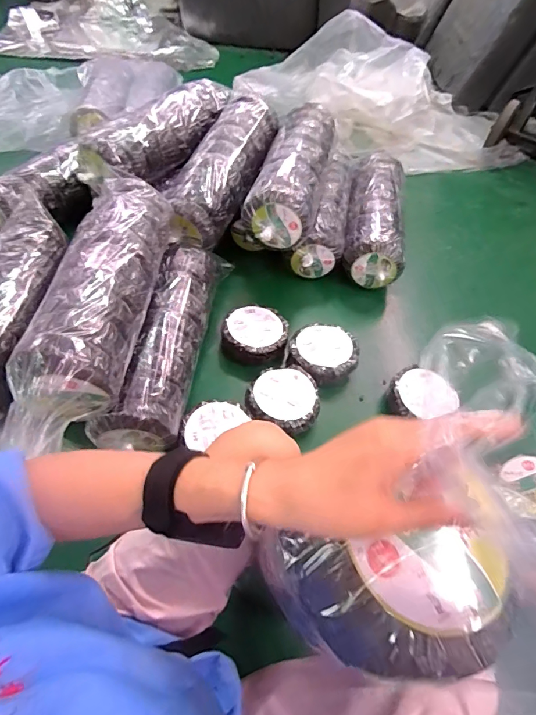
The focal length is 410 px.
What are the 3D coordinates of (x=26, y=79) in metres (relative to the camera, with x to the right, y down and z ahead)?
(-1.067, -1.229, 1.804)

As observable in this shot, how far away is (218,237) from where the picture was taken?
3.962 ft

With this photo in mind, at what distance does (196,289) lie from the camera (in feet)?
3.483

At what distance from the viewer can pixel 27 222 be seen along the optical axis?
1.135 meters

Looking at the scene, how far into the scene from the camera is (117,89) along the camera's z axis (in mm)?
1715

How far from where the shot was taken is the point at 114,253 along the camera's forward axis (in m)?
0.857

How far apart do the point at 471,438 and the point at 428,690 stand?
0.287m

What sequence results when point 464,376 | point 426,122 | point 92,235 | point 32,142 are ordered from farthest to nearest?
point 426,122, point 32,142, point 92,235, point 464,376

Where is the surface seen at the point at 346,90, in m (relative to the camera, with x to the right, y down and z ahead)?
(0.335, -1.134, 1.735)

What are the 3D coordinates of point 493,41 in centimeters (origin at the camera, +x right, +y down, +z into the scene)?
(113.8, -159.3, 205.9)

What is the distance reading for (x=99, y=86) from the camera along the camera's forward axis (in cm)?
169.3

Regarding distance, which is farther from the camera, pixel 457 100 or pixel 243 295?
pixel 457 100

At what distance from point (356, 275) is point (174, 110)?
77.6 cm

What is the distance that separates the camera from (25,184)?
125.7cm

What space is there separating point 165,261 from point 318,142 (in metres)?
0.594

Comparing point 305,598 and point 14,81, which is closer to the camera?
point 305,598

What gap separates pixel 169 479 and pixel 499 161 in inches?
85.98

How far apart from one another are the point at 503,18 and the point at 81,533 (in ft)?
9.236

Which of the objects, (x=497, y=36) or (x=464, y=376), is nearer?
(x=464, y=376)

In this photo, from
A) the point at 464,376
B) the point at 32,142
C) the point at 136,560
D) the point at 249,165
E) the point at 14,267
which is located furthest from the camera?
the point at 32,142

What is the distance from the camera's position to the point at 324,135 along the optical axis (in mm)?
1286

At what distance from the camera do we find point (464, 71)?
2.158 m

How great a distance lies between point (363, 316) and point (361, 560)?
1.071 metres
